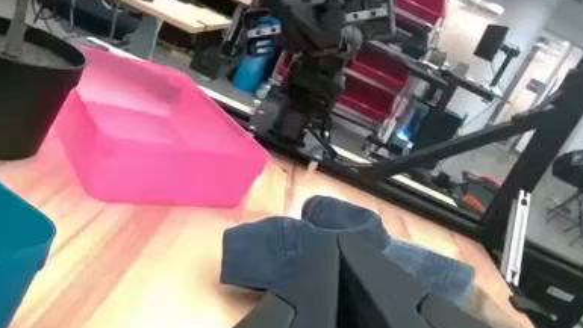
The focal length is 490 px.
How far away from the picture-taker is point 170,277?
0.385 meters

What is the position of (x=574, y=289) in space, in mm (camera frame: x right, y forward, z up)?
(471, 806, -209)

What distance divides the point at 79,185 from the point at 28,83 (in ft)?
0.330

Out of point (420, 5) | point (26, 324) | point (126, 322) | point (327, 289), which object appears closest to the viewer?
point (327, 289)

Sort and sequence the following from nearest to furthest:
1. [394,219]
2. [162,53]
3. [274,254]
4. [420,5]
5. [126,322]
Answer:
[126,322], [274,254], [394,219], [162,53], [420,5]

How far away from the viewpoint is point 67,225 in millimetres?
388

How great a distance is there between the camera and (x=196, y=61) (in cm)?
209.5

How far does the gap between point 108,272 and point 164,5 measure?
1.963 meters

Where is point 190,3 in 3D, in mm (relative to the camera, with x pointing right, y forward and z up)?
(-525, 2548, 830)

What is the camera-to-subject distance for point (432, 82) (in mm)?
3809

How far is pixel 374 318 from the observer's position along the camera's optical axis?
0.072 metres

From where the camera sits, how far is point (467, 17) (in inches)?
170.33

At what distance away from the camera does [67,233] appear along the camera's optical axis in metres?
0.381

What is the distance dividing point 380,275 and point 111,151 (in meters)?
0.377

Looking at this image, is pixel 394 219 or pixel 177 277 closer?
pixel 177 277

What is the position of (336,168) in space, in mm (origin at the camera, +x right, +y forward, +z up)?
(71, 773, -7)

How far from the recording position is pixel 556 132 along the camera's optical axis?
72.3cm

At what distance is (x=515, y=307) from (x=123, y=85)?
1.931ft

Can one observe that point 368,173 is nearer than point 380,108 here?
Yes

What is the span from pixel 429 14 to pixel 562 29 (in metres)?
1.199

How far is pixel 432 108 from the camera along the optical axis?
3.758m

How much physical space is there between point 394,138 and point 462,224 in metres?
3.531

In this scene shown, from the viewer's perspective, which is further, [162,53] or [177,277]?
[162,53]
